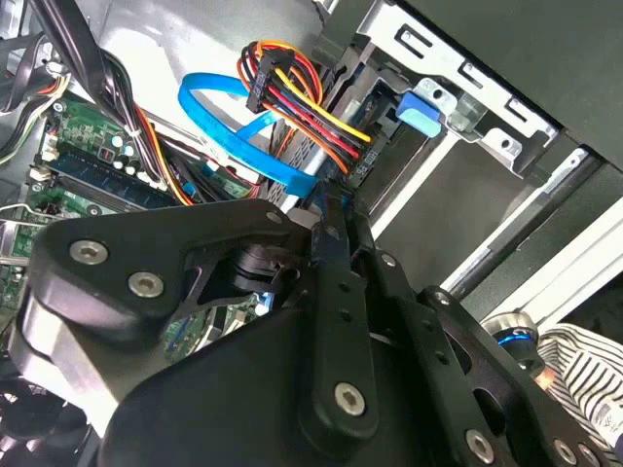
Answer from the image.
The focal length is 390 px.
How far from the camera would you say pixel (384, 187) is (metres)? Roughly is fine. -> 0.16 m.
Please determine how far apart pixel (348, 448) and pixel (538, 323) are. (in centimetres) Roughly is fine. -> 47 cm.
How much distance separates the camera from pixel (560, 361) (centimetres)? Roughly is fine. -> 70 cm.
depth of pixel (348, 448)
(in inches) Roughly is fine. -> 2 in.
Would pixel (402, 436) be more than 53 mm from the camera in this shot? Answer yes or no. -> Yes.
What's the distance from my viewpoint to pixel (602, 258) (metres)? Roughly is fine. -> 0.39 m.
